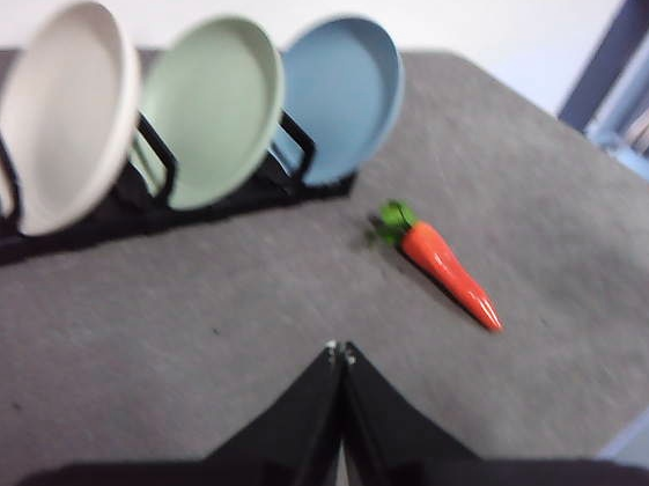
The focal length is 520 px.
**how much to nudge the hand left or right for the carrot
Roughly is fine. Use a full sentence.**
The arm's lateral step to align the jaws with the carrot is 86 mm to the right.

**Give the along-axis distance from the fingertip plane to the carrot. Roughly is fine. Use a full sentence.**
Moving straight along its axis, the tool tip reaches the level of the carrot after 417 mm.

